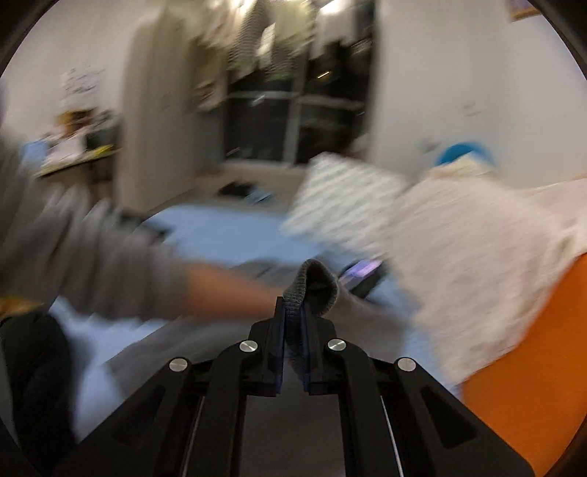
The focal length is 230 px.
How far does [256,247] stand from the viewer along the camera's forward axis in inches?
31.25

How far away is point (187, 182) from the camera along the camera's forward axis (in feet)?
8.305

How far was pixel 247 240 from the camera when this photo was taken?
0.827 m

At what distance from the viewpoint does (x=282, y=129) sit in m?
2.574

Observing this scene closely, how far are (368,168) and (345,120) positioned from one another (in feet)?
6.322

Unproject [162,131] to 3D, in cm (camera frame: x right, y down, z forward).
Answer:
(-128.1, -110.1, 171.5)

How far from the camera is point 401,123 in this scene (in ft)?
3.536

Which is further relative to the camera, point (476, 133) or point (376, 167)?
point (376, 167)

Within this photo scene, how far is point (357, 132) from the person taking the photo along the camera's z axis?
249.0 centimetres

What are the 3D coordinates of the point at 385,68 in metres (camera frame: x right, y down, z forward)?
(0.512, -1.013, 0.929)

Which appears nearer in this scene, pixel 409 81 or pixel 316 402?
pixel 316 402

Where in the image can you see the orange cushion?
[531,348]

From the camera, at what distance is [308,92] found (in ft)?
7.533

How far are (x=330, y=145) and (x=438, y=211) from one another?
228.9cm

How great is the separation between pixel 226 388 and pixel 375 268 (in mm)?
423

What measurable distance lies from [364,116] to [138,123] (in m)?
2.437

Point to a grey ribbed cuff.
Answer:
(311, 282)

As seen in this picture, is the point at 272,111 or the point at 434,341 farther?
the point at 272,111

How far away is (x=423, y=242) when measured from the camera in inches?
25.75
